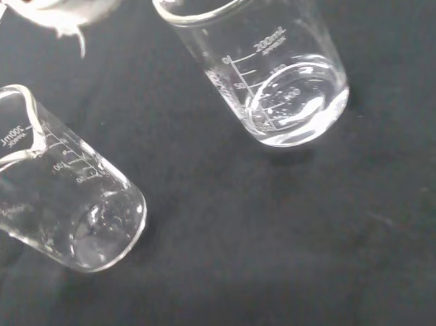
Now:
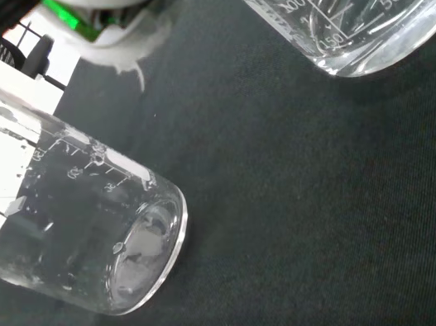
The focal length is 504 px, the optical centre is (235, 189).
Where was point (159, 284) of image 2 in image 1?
[123, 253]
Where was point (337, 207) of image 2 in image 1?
[259, 221]
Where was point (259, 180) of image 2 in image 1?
[205, 195]
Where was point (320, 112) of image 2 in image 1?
[249, 161]
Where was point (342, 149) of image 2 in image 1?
[263, 188]
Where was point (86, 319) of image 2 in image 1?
[47, 274]
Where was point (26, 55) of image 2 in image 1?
out of view
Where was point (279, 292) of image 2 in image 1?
[220, 264]
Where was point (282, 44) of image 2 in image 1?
[222, 105]
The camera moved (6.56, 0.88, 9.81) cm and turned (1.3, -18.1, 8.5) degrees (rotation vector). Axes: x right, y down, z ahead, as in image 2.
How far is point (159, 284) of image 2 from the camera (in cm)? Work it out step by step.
Same point in image 1: (123, 253)
Lens distortion: small
With the camera's turn undone = (123, 253) rotated by (-1.3, 18.1, -8.5) degrees = (295, 267)
Shift in x = 295 − 159 = 136 px
Pixels from centre = 295 − 235 = 60 px
Depth = (focal length × move right − pixels from centre × move ahead) ÷ shift = (504 × 6.56 − 60 × 9.81) ÷ 136 = (3306.24 − 588.6) ÷ 136 = 2717.64 ÷ 136 = 20.0 cm
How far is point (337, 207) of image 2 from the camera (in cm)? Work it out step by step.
Same point in image 1: (259, 221)
Lens distortion: small
With the camera's turn undone = (259, 221) rotated by (-1.3, 18.1, -8.5) degrees = (432, 219)
Shift in x = 432 − 337 = 95 px
Pixels from centre = 432 − 235 = 197 px
Depth = (focal length × move right − pixels from centre × move ahead) ÷ shift = (504 × 6.56 − 197 × 9.81) ÷ 95 = (3306.24 − 1932.57) ÷ 95 = 1373.67 ÷ 95 = 14.5 cm
